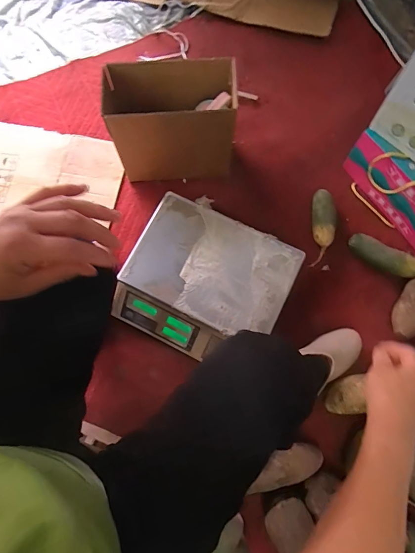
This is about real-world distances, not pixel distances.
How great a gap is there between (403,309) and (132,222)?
662 millimetres

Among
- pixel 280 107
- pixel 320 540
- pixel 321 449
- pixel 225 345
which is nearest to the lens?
pixel 320 540

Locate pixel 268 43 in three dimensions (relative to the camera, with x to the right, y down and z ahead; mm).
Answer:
(187, -709, 1033)

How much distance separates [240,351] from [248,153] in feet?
2.026

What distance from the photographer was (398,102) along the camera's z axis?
661mm

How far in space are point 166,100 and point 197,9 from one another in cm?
49.8

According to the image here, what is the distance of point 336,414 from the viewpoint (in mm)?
687

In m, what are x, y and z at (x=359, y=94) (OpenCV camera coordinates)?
(0.390, -0.468, 0.871)

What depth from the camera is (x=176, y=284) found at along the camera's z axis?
69.6cm

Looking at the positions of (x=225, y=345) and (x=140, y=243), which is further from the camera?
(x=140, y=243)

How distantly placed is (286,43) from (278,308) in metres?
0.850

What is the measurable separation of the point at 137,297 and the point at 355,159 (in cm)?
62.1

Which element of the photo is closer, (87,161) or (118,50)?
(87,161)

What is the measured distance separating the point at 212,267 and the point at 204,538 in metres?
0.457

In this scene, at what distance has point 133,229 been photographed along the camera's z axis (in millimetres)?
848

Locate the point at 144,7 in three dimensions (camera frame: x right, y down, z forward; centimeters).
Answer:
(-20.1, -85.7, 107.8)

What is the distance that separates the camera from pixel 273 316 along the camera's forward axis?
68.4 centimetres

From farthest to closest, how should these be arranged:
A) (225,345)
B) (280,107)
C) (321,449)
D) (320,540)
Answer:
(280,107)
(321,449)
(225,345)
(320,540)

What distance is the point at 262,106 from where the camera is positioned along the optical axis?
971 millimetres

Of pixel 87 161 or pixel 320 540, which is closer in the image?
pixel 320 540

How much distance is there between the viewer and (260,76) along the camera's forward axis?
100.5 cm

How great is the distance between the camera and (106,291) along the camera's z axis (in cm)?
49.2

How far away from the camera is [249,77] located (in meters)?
1.004
